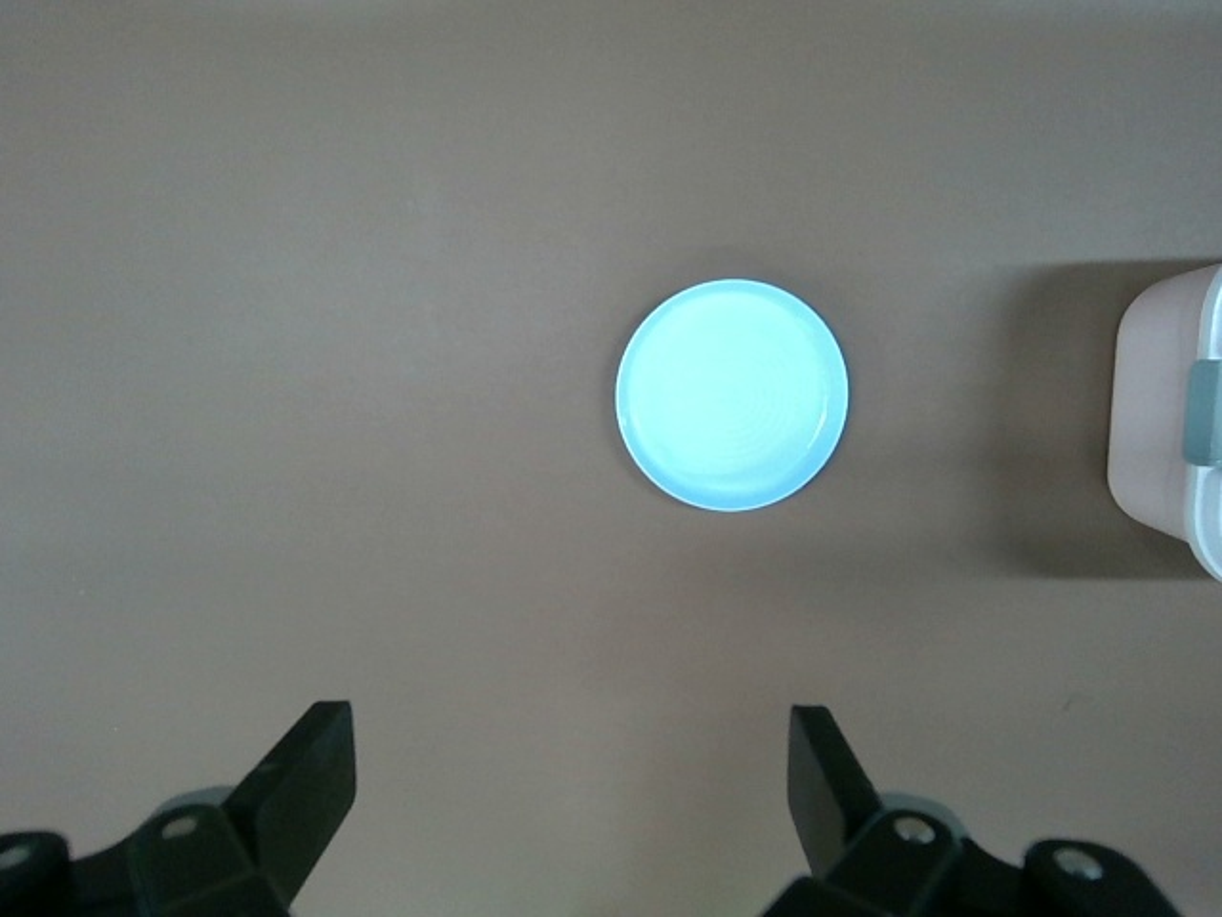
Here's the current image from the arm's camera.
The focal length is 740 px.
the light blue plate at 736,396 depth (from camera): 23.9 inches
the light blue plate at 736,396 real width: 7.4 inches
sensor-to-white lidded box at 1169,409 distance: 19.8 inches
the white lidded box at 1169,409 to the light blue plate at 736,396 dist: 11.8 inches
